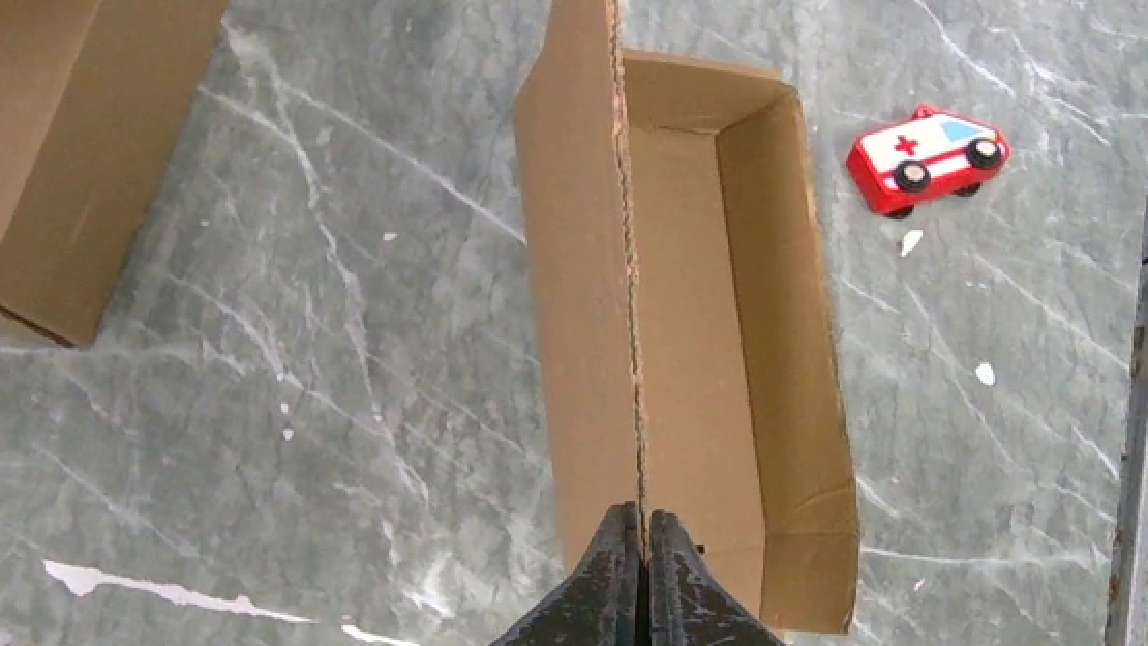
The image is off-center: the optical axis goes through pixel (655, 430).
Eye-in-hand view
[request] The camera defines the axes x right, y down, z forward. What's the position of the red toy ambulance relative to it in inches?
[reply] (4.6, -4.8, 14.3)
